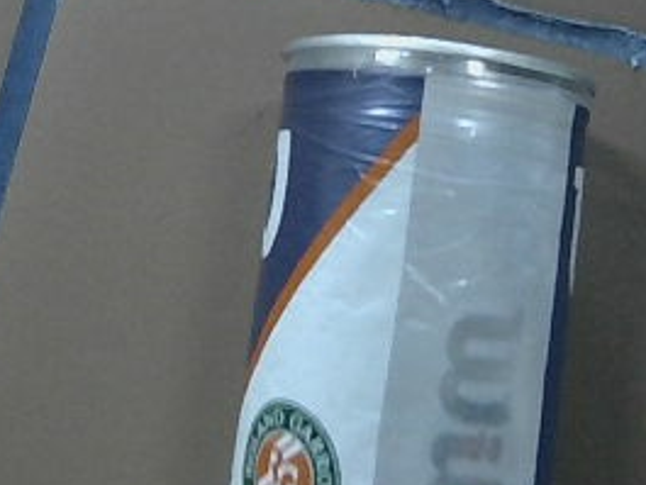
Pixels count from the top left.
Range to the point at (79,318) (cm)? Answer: 32.7 cm
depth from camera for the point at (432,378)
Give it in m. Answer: 0.243 m
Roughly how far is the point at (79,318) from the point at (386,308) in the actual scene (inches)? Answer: 4.7 in
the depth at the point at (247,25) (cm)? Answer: 32.1 cm
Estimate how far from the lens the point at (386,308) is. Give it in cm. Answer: 24.3 cm
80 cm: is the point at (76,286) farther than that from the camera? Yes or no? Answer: no
